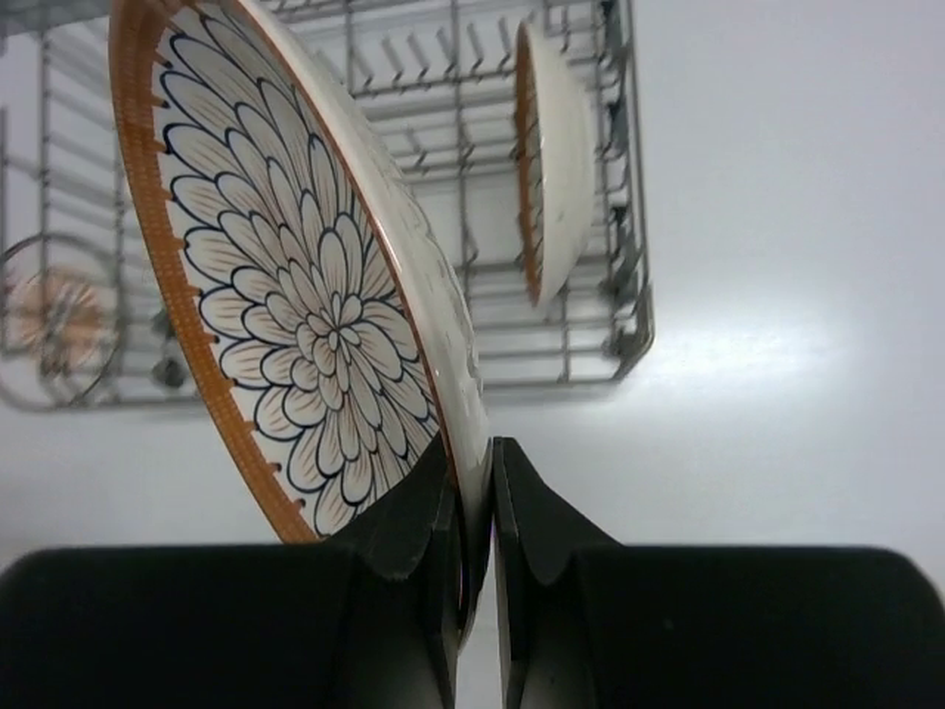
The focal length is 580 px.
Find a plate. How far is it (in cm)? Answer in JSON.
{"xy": [555, 151], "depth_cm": 33.9}
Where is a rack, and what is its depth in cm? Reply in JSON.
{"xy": [428, 65], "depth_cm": 57.4}
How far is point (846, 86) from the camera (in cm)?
51.8
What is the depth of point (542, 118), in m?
0.332
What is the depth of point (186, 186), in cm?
20.0
